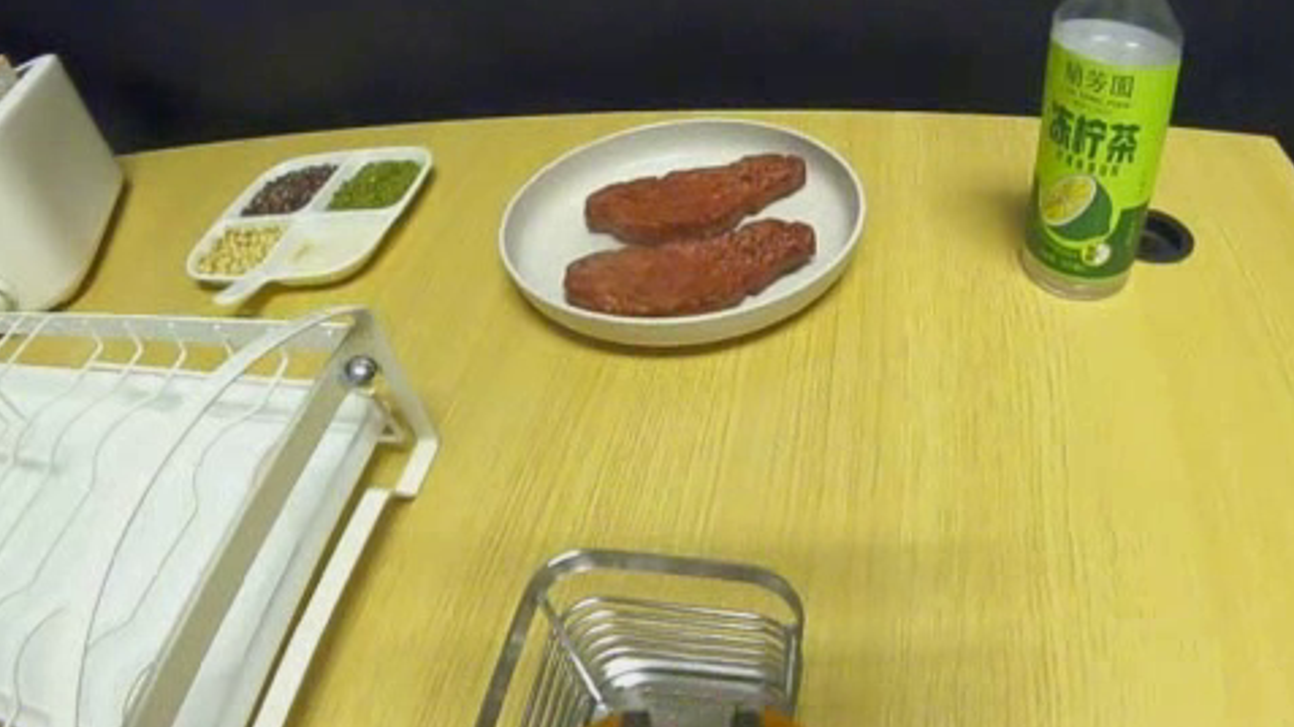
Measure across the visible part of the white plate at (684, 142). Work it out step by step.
Actual size ≈ 19.6 cm
Opposite edges: (500, 233), (858, 233)
Size in the image = 858 - 500 = 358 px
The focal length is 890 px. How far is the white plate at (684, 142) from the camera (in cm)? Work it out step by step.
Depth = focal length × actual size / size in the image = 890 × 19.6 / 358 = 48.7 cm
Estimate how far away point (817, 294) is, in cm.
41.6
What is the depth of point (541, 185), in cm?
50.1
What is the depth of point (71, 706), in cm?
18.8
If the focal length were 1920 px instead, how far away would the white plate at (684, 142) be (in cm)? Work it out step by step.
Depth = focal length × actual size / size in the image = 1920 × 19.6 / 358 = 105.1 cm
